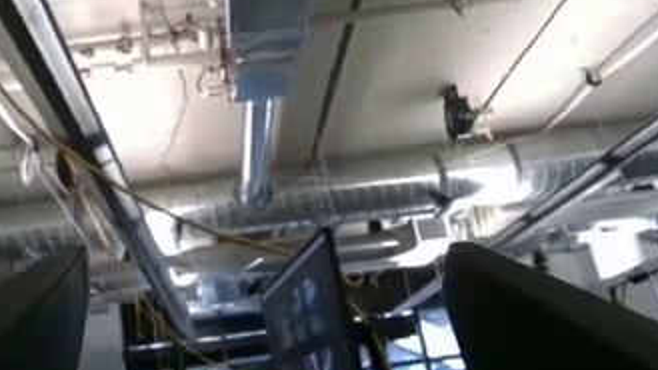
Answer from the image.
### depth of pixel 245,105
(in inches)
110.3

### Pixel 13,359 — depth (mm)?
70

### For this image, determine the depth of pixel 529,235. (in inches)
186.7

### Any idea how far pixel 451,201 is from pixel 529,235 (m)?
0.933

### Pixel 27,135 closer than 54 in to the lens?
no

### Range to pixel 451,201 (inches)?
161.0

